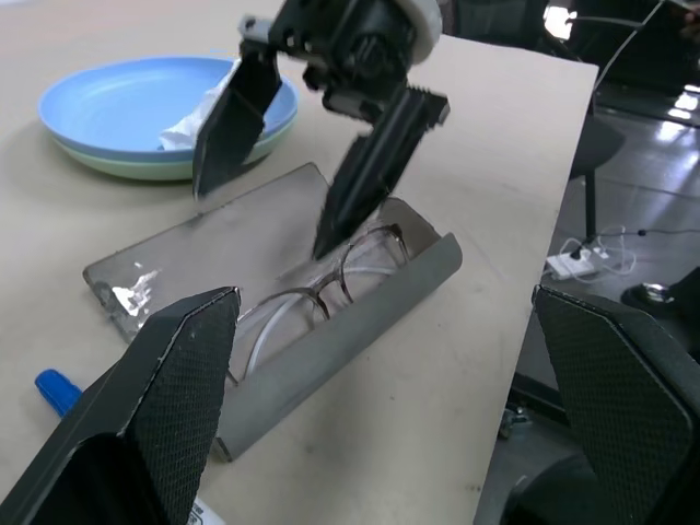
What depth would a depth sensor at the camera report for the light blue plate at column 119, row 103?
Around 14 inches.
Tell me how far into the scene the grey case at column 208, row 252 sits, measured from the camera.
About 10 inches from the camera.
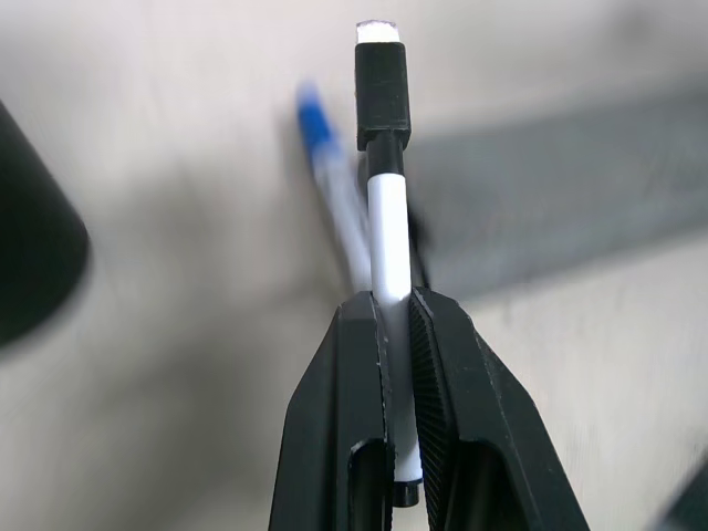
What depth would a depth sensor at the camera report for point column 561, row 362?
Around 6 inches.
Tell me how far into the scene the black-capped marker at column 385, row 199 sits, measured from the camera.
About 4 inches from the camera.
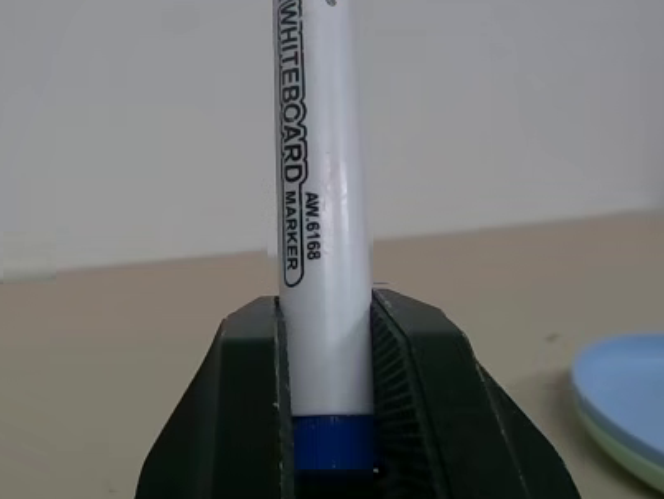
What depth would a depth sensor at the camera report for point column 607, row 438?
Around 13 inches.
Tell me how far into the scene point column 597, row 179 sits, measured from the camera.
About 34 inches from the camera.
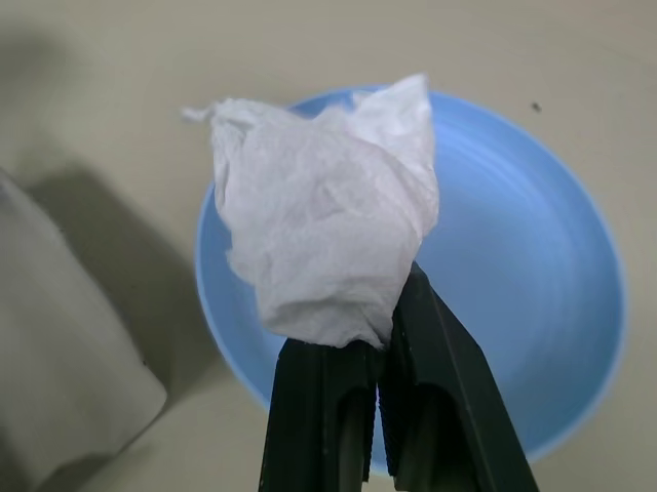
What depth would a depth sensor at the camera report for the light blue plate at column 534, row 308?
Around 8 inches.
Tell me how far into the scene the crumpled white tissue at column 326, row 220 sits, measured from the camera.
About 3 inches from the camera.
